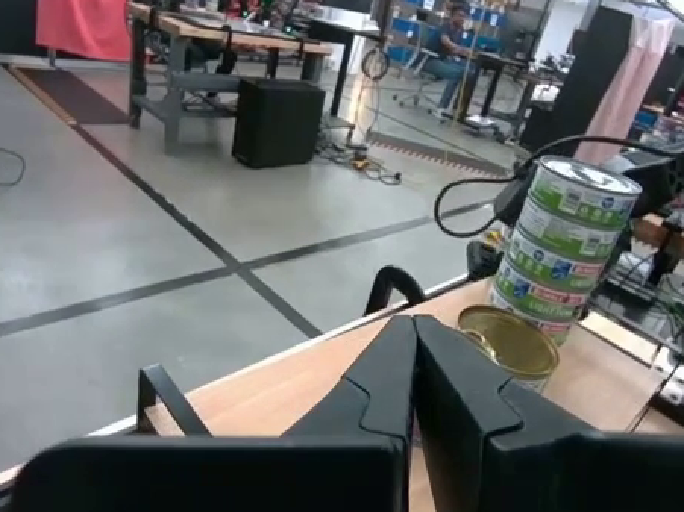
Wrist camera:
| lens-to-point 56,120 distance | 3.7 meters |
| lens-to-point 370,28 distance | 4.6 meters |
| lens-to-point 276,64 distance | 4.3 meters |
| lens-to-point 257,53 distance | 4.2 meters |
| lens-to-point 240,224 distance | 2.8 meters |
